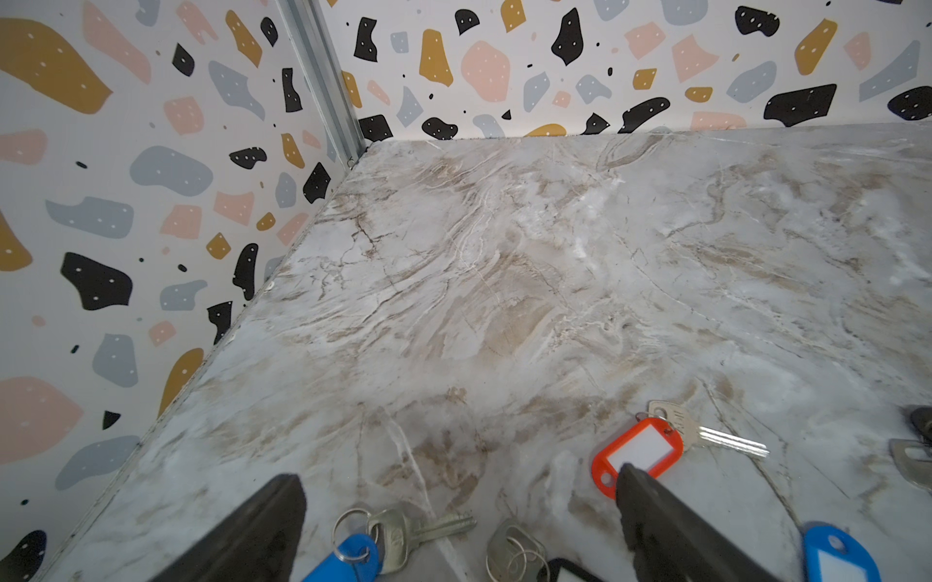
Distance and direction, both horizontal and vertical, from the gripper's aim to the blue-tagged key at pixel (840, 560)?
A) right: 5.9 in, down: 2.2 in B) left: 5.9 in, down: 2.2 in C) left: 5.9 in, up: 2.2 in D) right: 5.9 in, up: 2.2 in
A) right: 5.9 in, down: 2.2 in
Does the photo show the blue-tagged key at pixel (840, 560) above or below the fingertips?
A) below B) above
A) below
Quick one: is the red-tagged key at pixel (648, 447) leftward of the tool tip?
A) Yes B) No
B) No
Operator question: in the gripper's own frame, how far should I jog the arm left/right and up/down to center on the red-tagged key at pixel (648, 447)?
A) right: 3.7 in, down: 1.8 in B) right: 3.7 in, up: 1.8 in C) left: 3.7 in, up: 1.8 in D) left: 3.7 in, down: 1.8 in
A) right: 3.7 in, down: 1.8 in
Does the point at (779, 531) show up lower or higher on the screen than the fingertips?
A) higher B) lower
B) lower
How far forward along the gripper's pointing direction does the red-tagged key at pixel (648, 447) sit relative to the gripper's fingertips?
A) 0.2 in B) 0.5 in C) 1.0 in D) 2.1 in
D) 2.1 in
